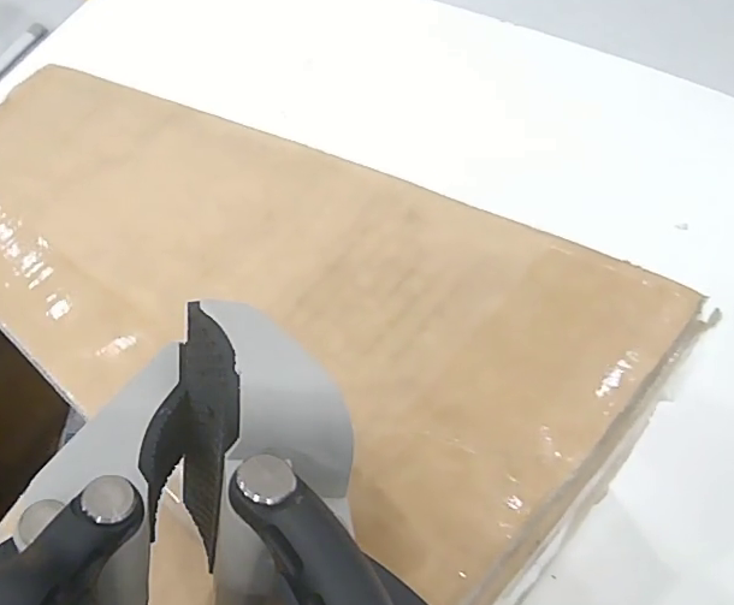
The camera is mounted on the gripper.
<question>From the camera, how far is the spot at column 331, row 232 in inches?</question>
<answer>7.1 in.</answer>
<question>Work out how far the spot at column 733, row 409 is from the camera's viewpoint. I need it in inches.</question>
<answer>11.5 in.</answer>
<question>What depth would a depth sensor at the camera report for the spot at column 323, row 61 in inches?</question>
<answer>19.0 in.</answer>
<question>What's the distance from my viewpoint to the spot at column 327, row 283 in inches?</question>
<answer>6.7 in.</answer>
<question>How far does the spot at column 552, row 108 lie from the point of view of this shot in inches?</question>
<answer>15.8 in.</answer>
